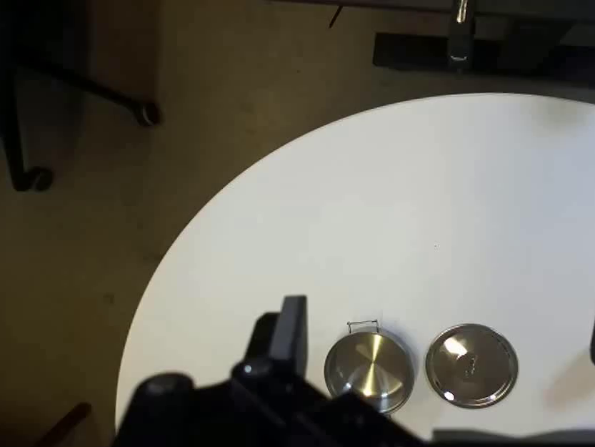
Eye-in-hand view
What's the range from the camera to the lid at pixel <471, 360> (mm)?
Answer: Somewhere near 589 mm.
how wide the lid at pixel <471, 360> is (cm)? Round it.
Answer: Around 10 cm across.
